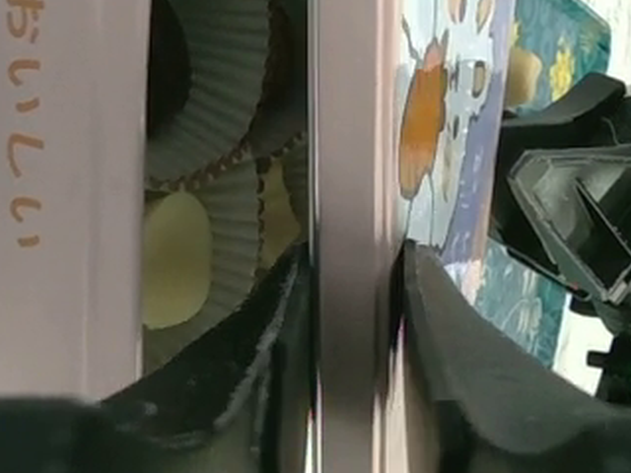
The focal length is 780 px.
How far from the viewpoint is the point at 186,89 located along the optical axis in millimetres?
190

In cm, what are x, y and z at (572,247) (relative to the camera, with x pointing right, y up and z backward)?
(10.5, -0.4, -31.1)

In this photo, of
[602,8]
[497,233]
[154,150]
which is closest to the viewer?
[154,150]

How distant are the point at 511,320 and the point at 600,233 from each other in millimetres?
241

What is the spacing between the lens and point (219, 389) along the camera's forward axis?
8.4 centimetres

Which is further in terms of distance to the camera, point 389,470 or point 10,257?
point 10,257

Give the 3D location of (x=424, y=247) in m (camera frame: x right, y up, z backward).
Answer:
(0.021, -0.002, -0.147)

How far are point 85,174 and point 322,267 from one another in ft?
0.174

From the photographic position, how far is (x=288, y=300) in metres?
0.116

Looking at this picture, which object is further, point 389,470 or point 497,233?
point 497,233

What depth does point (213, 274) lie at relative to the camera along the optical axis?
21.4 cm

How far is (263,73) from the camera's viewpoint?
198mm

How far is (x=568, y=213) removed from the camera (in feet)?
1.000

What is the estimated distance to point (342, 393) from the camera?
0.129 metres

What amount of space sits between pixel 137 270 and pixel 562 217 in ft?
0.672

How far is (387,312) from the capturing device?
0.125 meters

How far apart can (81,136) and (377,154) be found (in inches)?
2.41

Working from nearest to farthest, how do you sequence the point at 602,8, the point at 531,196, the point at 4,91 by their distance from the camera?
1. the point at 4,91
2. the point at 531,196
3. the point at 602,8

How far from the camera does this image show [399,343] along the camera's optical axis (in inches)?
5.08

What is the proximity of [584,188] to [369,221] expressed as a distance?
21.0cm

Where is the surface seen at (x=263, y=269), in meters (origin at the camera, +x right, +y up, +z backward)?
(-0.014, -0.008, -0.213)

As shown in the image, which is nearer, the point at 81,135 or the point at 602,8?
the point at 81,135

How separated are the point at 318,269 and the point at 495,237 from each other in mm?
251
